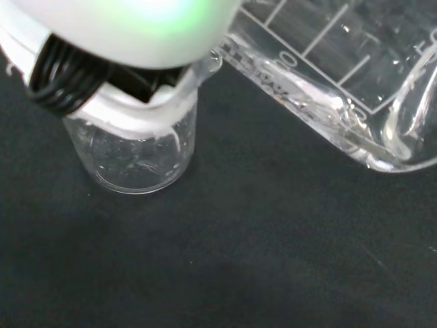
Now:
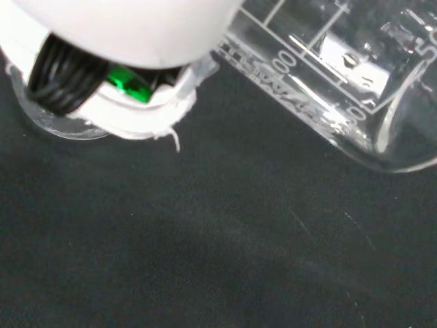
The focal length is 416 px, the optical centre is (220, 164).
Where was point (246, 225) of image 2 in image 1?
[314, 268]
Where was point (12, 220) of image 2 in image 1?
[79, 275]
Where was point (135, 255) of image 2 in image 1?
[197, 305]
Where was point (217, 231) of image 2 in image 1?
[282, 275]
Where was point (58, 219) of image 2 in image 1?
[121, 271]
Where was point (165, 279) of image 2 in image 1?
out of view
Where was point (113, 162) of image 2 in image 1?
[170, 212]
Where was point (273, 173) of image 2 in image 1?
[338, 209]
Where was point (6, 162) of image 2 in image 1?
[73, 220]
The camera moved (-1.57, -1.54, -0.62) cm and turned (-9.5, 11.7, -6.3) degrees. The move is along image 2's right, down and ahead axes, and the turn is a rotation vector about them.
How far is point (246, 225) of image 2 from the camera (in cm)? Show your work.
Match in image 1: (314, 268)
Lens distortion: small
Corrected for the turn = (314, 268) rotated by (9.5, -11.7, 6.3) degrees = (219, 200)
Parallax in x = 219 - 246 = -27 px
Pixels from centre = 219 - 220 = -1 px
Depth = (focal length * move right - pixels from centre * move ahead) / parallax = (416 * (-1.57) - (-1) * (-0.62)) / (-27) = (-653.12 - 0.62) / (-27) = -653.74 / (-27) = 24.2 cm
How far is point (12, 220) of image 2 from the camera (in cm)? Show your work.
Match in image 1: (79, 275)
Lens distortion: small
Corrected for the turn = (79, 275) rotated by (9.5, -11.7, 6.3) degrees = (-27, 189)
Parallax in x = -27 - 12 = -39 px
Pixels from centre = -27 - 220 = -247 px
Depth = (focal length * move right - pixels from centre * move ahead) / parallax = (416 * (-1.57) - (-247) * (-0.62)) / (-39) = (-653.12 - 153.14) / (-39) = -806.26 / (-39) = 20.7 cm
